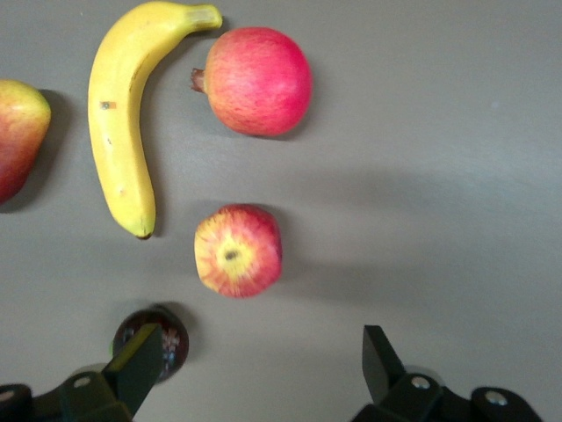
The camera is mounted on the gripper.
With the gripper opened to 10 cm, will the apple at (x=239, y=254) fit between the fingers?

Yep.

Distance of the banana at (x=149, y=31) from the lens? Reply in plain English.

The range from the camera to the banana at (x=149, y=31) is 24.7 cm.

